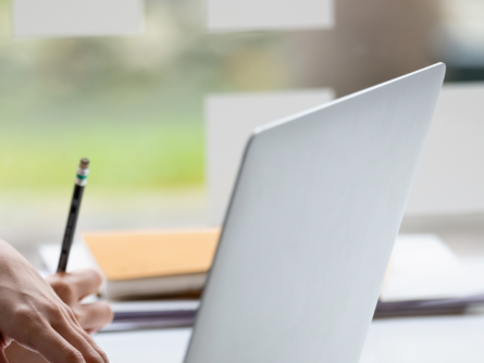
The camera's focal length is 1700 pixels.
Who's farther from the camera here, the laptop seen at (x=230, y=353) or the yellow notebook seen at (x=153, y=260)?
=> yellow notebook
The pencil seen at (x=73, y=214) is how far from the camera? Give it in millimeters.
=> 1234
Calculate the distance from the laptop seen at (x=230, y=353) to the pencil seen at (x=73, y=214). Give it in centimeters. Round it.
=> 41
